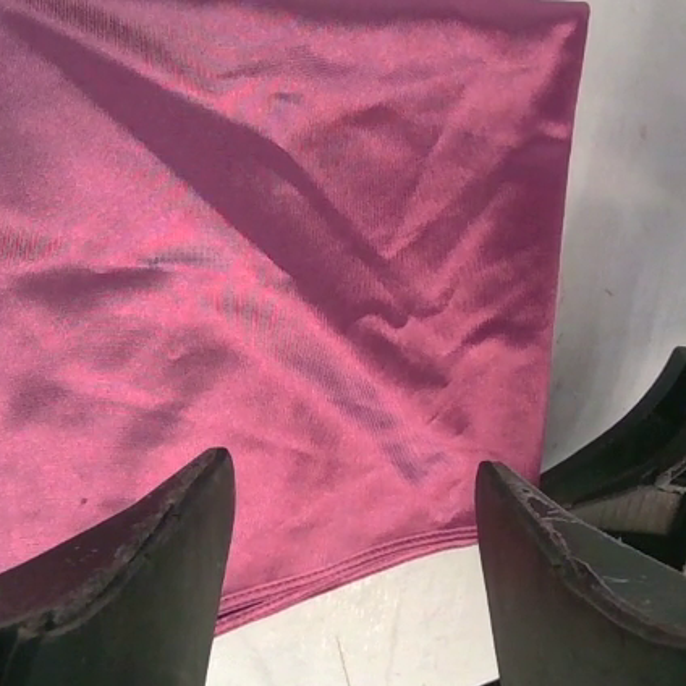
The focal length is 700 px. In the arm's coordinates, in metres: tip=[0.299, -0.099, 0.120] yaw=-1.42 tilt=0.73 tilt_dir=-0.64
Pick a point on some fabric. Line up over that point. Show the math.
Fabric: at (215, 201)
Spot straight below the gripper: (178, 337)
Error right in the image ≈ 0.017 m
Error up in the image ≈ 0.044 m
Image right, in the arm's axes = (cos(yaw), sin(yaw)) = (cos(-1.42), sin(-1.42)) = (0.150, -0.989)
Image up, in the arm's axes = (-sin(yaw), cos(yaw)) = (0.989, 0.150)
Move = error right * image right + error up * image up = 0.017 * (0.150, -0.989) + 0.044 * (0.989, 0.150) = (0.046, -0.010) m
Goal = tip + move = (0.299, -0.099) + (0.046, -0.010) = (0.345, -0.109) m
Length of the move = sqrt(0.046^2 + (-0.010)^2) = 0.047 m
Lined up to begin with (within 0.02 m)? 0.047 >= 0.02, so no
